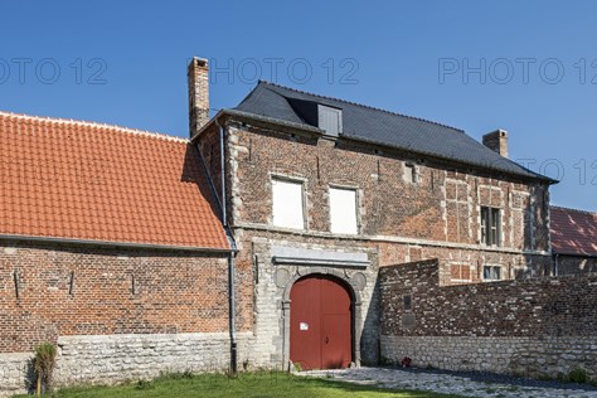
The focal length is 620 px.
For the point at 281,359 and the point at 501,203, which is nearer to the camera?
the point at 281,359

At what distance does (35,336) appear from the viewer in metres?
13.2

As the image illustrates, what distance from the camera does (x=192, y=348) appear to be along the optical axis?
15062 millimetres

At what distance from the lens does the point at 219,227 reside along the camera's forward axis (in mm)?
16252

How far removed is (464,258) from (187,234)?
399 inches

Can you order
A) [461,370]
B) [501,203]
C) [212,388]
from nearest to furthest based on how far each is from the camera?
1. [212,388]
2. [461,370]
3. [501,203]

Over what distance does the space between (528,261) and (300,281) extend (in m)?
10.2

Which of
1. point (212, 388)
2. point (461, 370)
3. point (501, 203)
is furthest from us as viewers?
point (501, 203)

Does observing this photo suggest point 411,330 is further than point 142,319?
Yes

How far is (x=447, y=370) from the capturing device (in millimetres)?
16466

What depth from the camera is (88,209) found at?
14781 mm

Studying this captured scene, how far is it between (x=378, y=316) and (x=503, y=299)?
4529mm

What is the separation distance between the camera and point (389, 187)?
64.0 feet

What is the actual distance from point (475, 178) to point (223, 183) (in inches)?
382

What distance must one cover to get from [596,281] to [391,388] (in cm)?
504

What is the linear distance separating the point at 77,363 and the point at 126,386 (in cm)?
118

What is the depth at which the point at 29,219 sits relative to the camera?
13.8 metres

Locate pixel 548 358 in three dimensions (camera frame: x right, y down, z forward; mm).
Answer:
(5773, 3678, 14054)

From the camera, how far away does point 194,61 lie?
18.5m

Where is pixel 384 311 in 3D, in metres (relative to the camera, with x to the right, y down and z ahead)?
(2.62, 3.43, 18.62)

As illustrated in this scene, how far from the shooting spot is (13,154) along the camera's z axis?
1504 centimetres

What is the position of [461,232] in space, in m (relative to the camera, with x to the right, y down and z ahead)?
(5.60, 1.15, 21.01)

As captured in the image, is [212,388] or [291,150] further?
[291,150]
